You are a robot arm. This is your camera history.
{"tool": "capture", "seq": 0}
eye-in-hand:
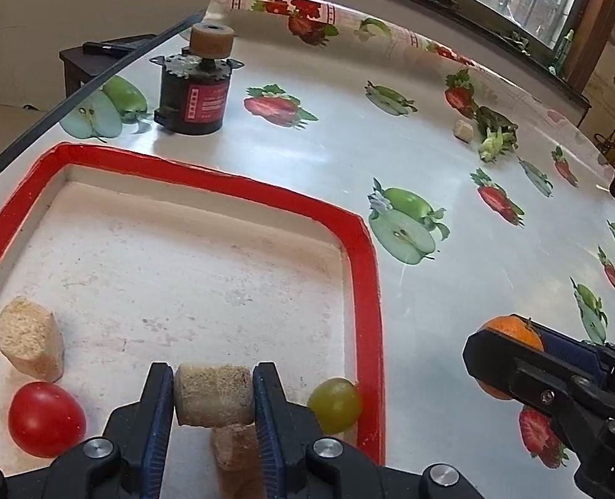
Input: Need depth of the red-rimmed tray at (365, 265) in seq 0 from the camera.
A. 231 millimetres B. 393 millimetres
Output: A. 231 millimetres
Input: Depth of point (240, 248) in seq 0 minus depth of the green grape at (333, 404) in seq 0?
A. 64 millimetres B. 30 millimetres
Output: A. 64 millimetres
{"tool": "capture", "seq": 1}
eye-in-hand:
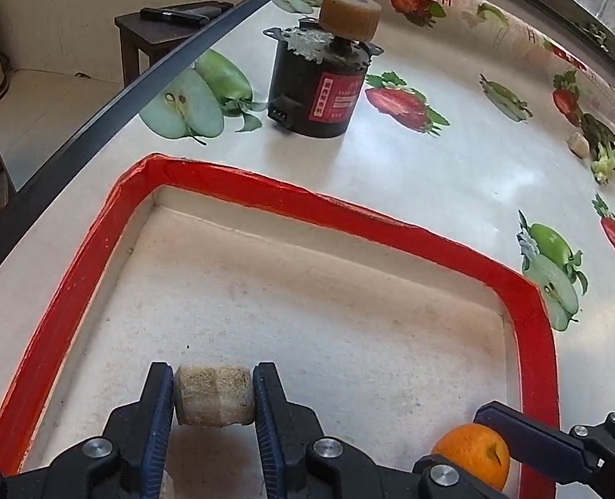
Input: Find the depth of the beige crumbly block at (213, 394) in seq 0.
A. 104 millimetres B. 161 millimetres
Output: A. 104 millimetres
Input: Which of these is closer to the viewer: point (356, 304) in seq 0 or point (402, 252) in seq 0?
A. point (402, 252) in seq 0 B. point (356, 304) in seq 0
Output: B. point (356, 304) in seq 0
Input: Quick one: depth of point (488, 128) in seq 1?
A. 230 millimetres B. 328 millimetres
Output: B. 328 millimetres
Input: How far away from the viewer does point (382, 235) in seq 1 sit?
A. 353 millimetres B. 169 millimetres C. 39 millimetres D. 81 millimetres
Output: B. 169 millimetres
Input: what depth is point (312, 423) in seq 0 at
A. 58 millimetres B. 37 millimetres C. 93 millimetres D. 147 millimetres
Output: C. 93 millimetres
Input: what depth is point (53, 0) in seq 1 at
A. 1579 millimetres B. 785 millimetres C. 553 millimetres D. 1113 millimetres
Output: D. 1113 millimetres
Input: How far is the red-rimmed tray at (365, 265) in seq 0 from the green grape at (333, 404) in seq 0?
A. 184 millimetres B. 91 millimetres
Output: B. 91 millimetres
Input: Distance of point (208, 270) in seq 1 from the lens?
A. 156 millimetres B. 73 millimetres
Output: A. 156 millimetres
